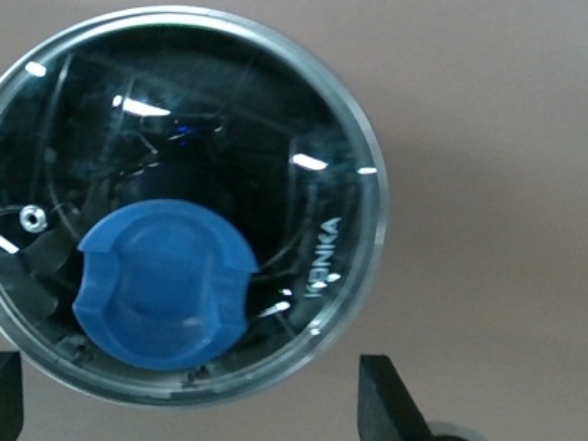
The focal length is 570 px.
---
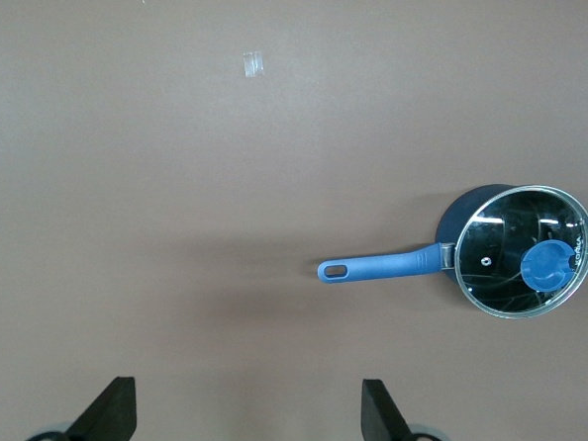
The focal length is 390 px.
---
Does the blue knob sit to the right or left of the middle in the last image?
Right
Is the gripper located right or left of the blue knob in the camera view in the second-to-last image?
Right
